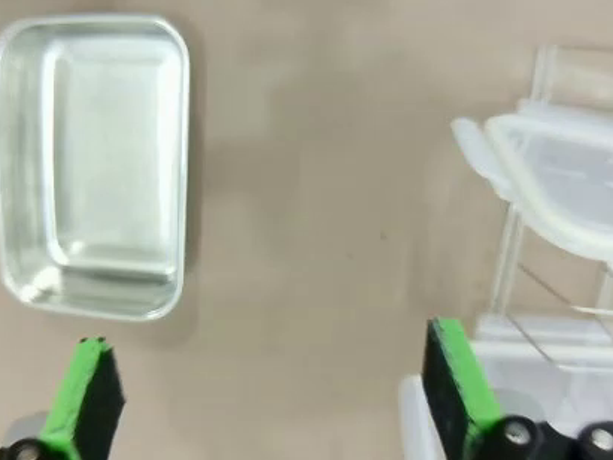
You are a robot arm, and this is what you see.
The point at <27, 357> sits 39.1 centimetres from the camera.
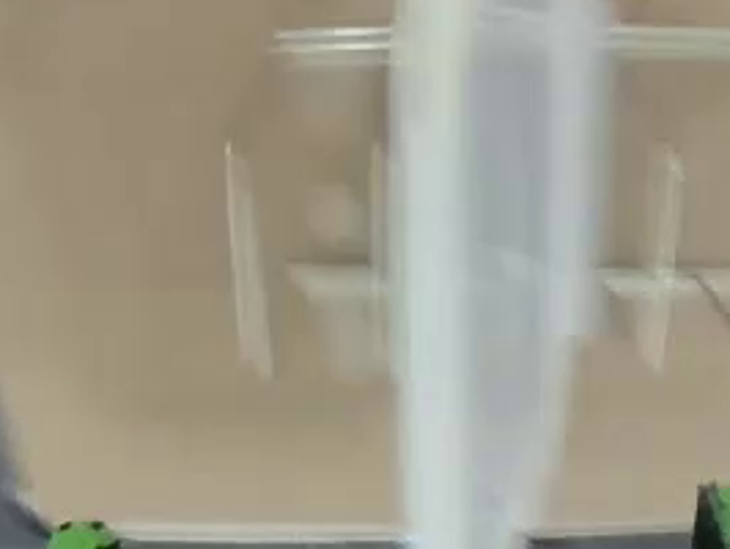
The point at <240, 253> sits 37.7 centimetres from the camera.
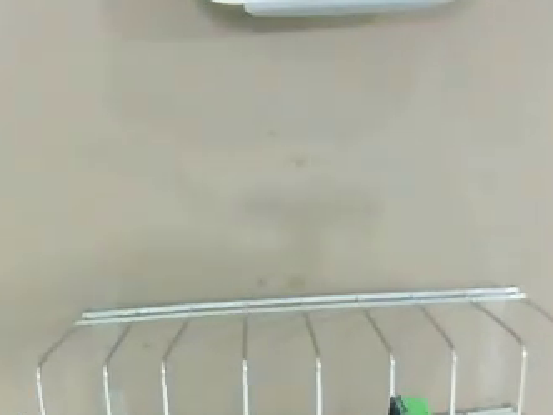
The point at <548, 387> sits 39.3 centimetres from the camera.
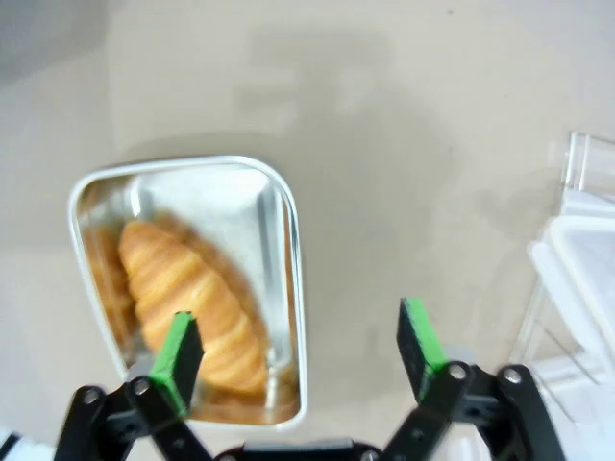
The point at <521, 128> sits 18.7 centimetres from the camera.
